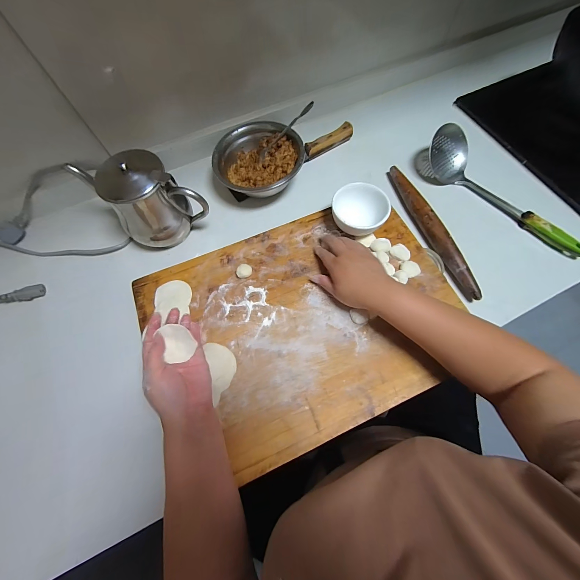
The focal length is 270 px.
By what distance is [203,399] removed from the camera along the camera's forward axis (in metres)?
0.32

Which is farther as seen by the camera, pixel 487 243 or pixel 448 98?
pixel 448 98

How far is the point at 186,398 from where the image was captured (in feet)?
1.02

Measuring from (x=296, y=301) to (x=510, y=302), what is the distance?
1.504 feet

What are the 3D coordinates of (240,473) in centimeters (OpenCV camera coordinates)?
(-6.5, 24.1, 35.2)

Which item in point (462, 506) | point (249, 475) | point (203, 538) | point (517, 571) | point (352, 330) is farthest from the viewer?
point (352, 330)

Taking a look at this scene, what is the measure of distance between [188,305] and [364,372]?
300 mm

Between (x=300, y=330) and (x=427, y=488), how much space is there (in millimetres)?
246

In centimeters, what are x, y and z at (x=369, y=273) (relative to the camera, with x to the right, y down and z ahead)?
(11.6, -2.4, 39.2)

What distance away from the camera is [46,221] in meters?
0.54

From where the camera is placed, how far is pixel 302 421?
0.38 m

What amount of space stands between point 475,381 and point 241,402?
1.013ft

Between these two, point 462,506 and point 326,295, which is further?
point 326,295

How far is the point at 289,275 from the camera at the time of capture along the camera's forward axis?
0.47 m

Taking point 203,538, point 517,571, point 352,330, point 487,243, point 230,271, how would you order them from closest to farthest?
1. point 517,571
2. point 203,538
3. point 352,330
4. point 230,271
5. point 487,243

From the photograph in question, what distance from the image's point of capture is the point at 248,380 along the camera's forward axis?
40.2 cm

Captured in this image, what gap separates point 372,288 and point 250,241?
9.39 inches

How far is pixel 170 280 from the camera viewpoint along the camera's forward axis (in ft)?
1.54

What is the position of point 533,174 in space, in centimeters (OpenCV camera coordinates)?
(51.7, -24.4, 56.7)

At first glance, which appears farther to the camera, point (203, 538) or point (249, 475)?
point (249, 475)

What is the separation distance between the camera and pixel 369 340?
1.387ft

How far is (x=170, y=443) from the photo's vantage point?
29.7cm

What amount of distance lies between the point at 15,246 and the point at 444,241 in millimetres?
809
